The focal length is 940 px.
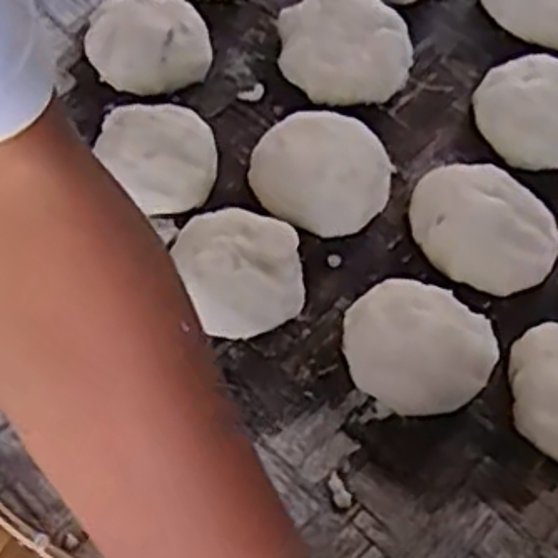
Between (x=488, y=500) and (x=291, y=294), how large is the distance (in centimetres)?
16.3

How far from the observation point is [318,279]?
0.587 meters

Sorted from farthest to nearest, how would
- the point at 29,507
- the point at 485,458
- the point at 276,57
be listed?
1. the point at 276,57
2. the point at 485,458
3. the point at 29,507

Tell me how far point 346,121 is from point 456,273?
118 mm

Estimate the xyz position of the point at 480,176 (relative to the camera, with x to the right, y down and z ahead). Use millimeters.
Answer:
(124, -63, 605)

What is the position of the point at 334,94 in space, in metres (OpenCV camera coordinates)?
(0.036, -0.120, 0.632)

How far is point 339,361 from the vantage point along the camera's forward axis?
1.840 ft

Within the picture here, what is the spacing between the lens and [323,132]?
597 millimetres

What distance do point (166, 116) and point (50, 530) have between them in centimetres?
25.5

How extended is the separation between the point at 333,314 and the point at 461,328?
78mm

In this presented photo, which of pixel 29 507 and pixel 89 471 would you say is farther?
pixel 29 507

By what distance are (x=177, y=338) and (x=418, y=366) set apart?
0.220 metres

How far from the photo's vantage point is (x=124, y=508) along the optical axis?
0.326m

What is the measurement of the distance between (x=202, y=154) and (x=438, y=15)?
22.7 centimetres

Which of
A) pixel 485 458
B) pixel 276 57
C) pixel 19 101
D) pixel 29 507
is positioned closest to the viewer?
pixel 19 101

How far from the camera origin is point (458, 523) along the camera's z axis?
0.529 m

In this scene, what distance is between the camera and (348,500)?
20.61 inches

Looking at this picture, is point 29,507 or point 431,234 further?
point 431,234

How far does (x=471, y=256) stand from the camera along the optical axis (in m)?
0.589

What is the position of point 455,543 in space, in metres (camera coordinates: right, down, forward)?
(0.098, 0.147, 0.524)

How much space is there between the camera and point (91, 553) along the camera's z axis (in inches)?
19.40

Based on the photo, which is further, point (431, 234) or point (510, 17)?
point (510, 17)

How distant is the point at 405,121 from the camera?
648 millimetres
